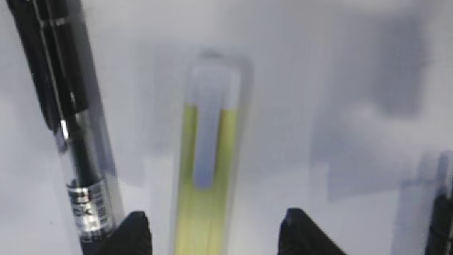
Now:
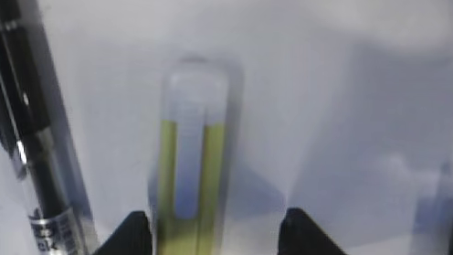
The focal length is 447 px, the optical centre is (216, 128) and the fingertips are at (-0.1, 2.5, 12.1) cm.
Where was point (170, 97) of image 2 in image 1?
[191, 86]
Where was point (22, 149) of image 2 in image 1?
[64, 127]
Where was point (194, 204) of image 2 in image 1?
[210, 178]
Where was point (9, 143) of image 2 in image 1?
[54, 122]
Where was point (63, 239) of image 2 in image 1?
[96, 206]
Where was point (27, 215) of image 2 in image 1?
[66, 184]
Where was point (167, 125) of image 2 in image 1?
[189, 109]
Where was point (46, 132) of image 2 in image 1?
[84, 113]
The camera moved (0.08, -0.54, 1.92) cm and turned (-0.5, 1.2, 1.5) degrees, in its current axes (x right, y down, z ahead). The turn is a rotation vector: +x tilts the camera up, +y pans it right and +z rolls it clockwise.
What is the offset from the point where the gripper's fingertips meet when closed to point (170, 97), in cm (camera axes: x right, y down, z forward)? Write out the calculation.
Match in image 1: (191, 86)
Lens distortion: small
Without the rotation = (191, 86) rotated by (0.5, -1.2, -1.5) degrees = (180, 83)
Parallax in y = 83 - 97 = -14 px
Pixels from centre = 83 - 128 = -45 px
Depth = (focal length * move down - pixels from centre * move ahead) / parallax = (447 * (-0.54) - (-45) * 1.92) / (-14) = (-241.38 - (-86.4)) / (-14) = -154.98 / (-14) = 11.1 cm
Right of the camera = (x - centre x) * depth / focal length = (170 - 216) * 11.1 / 447 = -1.1 cm
Down from the camera = (y - centre y) * depth / focal length = (97 - 128) * 11.1 / 447 = -0.8 cm
Offset = (right, down, depth) - fingertips = (-1.1, -0.8, 11.1) - (-0.1, 2.5, 12.1) = (-1.0, -3.3, -1.0) cm
Is that point where the fingertips would close? no
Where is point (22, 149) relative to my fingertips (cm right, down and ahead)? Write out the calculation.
Match in image 1: (64, 127)
Lens distortion: small
Without the rotation = (64, 127) rotated by (0.5, -1.2, -1.5) degrees = (53, 127)
Parallax in x = 53 - 22 = 31 px
Pixels from centre = 53 - 216 = -163 px
Depth = (focal length * move right - pixels from centre * move ahead) / parallax = (447 * 0.08 - (-163) * 1.92) / 31 = (35.76 - (-312.96)) / 31 = 348.72 / 31 = 11.2 cm
Right of the camera = (x - centre x) * depth / focal length = (22 - 216) * 11.2 / 447 = -4.9 cm
Down from the camera = (y - centre y) * depth / focal length = (149 - 128) * 11.2 / 447 = 0.5 cm
Offset = (right, down, depth) - fingertips = (-4.9, 0.5, 11.2) - (-0.1, 2.5, 12.1) = (-4.8, -2.0, -0.9) cm
Is that point where the fingertips would close? no
